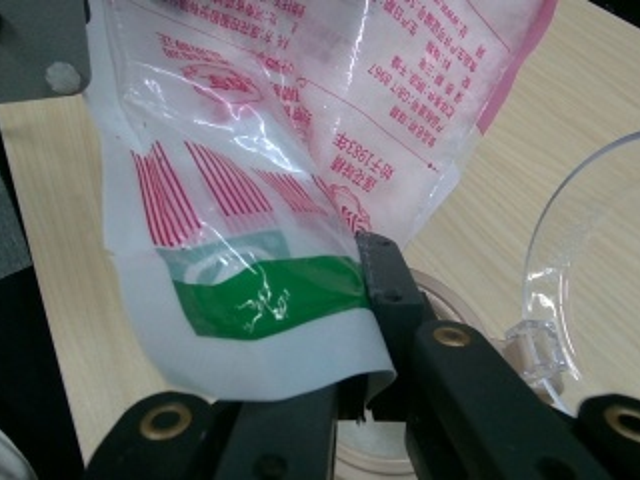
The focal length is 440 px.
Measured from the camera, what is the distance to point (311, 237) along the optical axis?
8.5 cm

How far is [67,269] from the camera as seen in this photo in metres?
0.270

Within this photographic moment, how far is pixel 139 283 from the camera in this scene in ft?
0.247

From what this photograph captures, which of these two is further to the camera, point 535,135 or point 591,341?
point 535,135

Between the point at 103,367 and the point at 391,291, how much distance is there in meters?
0.208

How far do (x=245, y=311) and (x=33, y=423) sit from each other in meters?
0.326

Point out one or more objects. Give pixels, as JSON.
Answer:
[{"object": "green band", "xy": [259, 295]}]

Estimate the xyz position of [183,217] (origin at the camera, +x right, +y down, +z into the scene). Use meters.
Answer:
(-0.025, -0.004, 0.078)

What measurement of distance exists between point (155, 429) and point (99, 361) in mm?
210

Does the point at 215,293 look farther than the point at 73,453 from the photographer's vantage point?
No

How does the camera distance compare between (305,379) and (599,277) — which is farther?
(599,277)

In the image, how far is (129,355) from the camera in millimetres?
240

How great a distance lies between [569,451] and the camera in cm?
5.2

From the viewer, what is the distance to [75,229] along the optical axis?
0.944ft

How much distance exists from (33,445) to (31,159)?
0.683 feet

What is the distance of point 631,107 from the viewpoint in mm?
380

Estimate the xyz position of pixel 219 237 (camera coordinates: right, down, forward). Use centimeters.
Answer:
(-1.8, -0.1, 7.6)

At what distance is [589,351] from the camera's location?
0.820 feet
